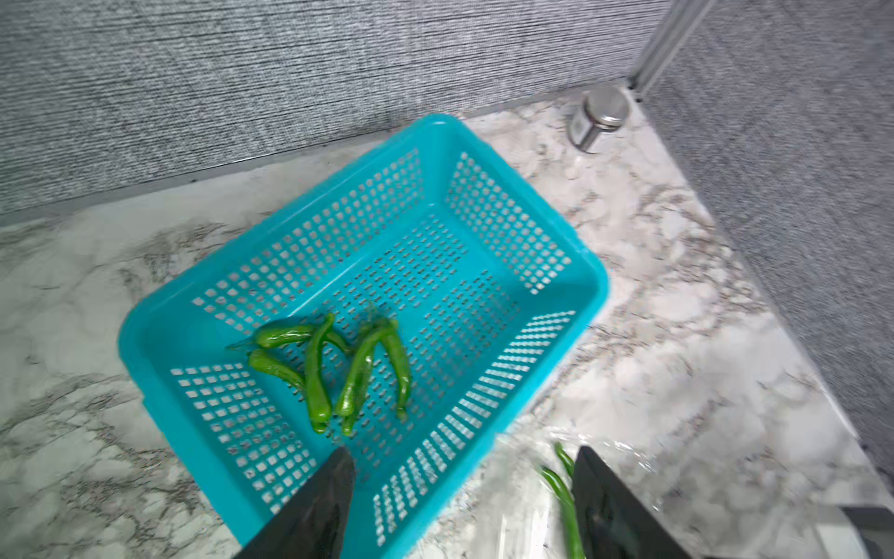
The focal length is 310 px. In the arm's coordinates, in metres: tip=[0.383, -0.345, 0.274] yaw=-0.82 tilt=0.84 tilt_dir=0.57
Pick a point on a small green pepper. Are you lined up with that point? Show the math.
Small green pepper: pixel (265, 364)
Spot straight below the gripper: (409, 423)
Gap right in the image ≈ -0.144 m
Gap up in the image ≈ 0.054 m
Image right, in the arm's axes = (cos(yaw), sin(yaw)) = (cos(-0.82), sin(-0.82)) = (0.682, -0.731)
Image up, in the arm's axes = (-sin(yaw), cos(yaw)) = (0.731, 0.682)
Move = gap right · image right + gap up · image up = -0.144 · (0.682, -0.731) + 0.054 · (0.731, 0.682) = (-0.059, 0.142) m
New position = tip + move = (0.383, -0.345) + (-0.059, 0.142) = (0.324, -0.203) m
Distance to move = √((-0.059)² + 0.142²) = 0.154 m
Lined up (within 0.02 m)? 0.154 ≥ 0.02, so no
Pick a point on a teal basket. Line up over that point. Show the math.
Teal basket: pixel (426, 235)
Spot straight below the gripper: (409, 423)
Gap right in the image ≈ 0.013 m
Gap up in the image ≈ 0.211 m
Image right, in the arm's axes = (cos(yaw), sin(yaw)) = (cos(-0.82), sin(-0.82)) = (0.682, -0.731)
Image up, in the arm's axes = (-sin(yaw), cos(yaw)) = (0.731, 0.682)
Move = gap right · image right + gap up · image up = 0.013 · (0.682, -0.731) + 0.211 · (0.731, 0.682) = (0.163, 0.134) m
New position = tip + move = (0.383, -0.345) + (0.163, 0.134) = (0.546, -0.211) m
Distance to move = √(0.163² + 0.134²) = 0.211 m
Already lined up (within 0.02 m)? 0.211 ≥ 0.02, so no
